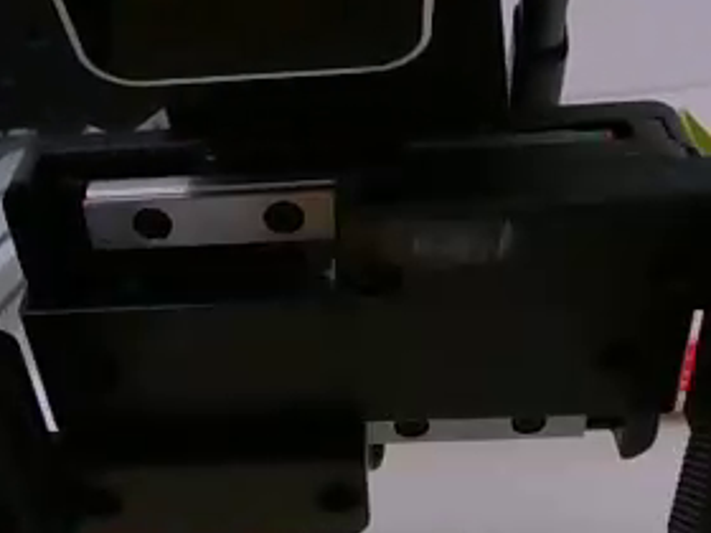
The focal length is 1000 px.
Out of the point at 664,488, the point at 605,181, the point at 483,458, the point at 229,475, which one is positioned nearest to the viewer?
the point at 605,181

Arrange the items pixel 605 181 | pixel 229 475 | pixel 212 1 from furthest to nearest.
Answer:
pixel 229 475
pixel 605 181
pixel 212 1

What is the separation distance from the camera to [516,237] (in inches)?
5.31

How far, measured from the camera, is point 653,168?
5.27 inches

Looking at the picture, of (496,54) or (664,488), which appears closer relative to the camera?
(496,54)

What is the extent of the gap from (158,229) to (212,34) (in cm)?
4.6

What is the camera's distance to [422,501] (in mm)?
417

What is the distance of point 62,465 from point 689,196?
0.341 feet

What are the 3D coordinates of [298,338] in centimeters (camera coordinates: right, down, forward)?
(-0.9, 1.1, 14.9)

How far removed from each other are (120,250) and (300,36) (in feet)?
0.183

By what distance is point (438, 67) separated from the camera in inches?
5.31

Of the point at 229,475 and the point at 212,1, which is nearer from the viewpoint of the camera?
the point at 212,1

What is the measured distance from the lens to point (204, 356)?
151 millimetres

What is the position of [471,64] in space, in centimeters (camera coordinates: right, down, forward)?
(1.5, -2.7, 13.5)

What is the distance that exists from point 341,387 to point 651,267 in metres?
0.049

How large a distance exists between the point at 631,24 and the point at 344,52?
2.250 feet

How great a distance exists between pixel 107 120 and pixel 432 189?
112mm

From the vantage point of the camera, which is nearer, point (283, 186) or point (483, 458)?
point (283, 186)

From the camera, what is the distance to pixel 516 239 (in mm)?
135

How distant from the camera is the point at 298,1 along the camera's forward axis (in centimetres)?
10.3

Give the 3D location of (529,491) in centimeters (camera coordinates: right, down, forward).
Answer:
(7.0, 9.1, 41.4)

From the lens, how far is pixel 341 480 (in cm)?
15.9

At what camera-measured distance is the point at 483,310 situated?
144 millimetres
